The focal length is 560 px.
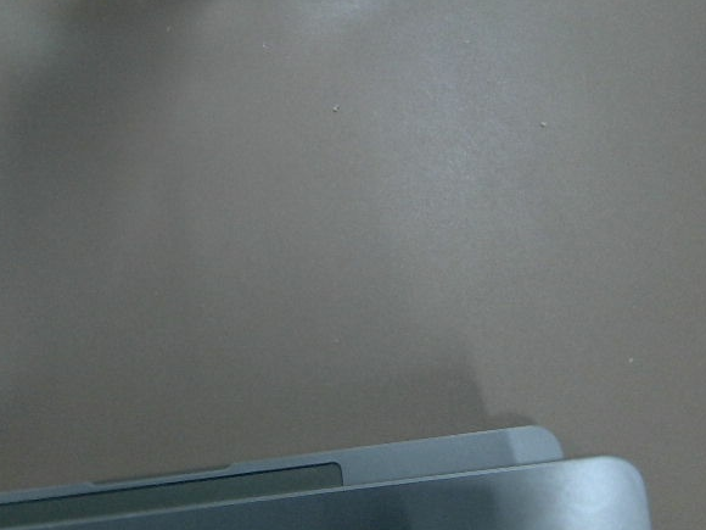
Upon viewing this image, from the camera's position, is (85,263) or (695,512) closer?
(695,512)

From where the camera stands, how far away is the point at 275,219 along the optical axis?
0.256m

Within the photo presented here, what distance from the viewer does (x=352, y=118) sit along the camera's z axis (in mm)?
272

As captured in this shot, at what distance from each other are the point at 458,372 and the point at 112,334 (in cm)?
14.8

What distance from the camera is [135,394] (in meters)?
0.232

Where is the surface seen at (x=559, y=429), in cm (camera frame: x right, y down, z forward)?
(8.3, 6.6, 22.8)

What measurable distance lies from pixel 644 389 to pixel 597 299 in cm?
4.1

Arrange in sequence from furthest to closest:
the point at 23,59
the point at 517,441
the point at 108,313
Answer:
the point at 23,59 → the point at 108,313 → the point at 517,441

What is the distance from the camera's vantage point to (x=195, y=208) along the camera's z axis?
258 mm

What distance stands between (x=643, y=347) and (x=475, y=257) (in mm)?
78

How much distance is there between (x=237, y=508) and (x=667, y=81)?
0.276m

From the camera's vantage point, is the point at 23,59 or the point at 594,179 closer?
the point at 594,179

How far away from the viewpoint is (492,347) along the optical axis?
0.781ft

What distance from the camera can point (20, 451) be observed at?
225mm

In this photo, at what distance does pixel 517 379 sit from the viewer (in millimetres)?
234

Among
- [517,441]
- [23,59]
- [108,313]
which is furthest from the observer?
[23,59]

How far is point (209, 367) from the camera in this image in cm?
23.5

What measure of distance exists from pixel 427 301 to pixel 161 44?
0.187 meters

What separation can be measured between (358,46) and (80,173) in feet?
0.488

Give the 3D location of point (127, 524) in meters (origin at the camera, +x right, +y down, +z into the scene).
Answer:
(-0.084, 0.096, 0.207)

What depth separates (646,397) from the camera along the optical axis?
23.2cm

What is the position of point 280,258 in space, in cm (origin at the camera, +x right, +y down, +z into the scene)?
(-3.2, -0.3, 25.0)

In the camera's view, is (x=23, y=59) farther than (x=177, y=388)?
Yes
